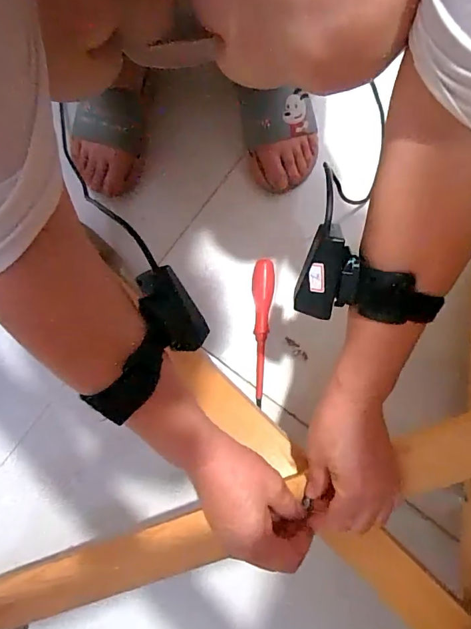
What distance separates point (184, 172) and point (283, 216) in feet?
0.484

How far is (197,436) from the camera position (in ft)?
1.043

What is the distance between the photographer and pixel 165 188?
1.769 feet

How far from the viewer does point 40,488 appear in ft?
1.676

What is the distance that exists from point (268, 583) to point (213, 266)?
375mm

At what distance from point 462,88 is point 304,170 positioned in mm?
349

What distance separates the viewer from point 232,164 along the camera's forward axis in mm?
570

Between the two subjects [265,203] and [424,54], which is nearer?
[424,54]

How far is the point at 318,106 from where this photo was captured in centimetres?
56.9

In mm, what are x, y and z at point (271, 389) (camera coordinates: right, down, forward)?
(44, 92, 539)

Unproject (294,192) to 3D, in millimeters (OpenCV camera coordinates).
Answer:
(82, -171, 578)

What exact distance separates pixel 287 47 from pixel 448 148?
11.3cm

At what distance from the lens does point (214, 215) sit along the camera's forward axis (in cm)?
56.9

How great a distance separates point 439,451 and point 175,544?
10.04 inches

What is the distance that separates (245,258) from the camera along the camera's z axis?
576 millimetres

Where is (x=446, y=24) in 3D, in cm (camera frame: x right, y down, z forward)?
(10.4, -14.2, 20.0)

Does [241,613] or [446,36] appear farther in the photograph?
[241,613]

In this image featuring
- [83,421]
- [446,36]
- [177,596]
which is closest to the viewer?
[446,36]

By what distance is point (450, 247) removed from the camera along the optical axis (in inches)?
10.77

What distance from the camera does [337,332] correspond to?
54.1cm

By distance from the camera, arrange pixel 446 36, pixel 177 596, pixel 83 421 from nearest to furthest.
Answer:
pixel 446 36 → pixel 177 596 → pixel 83 421

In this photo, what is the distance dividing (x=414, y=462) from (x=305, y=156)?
0.382m

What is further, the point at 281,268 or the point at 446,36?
the point at 281,268
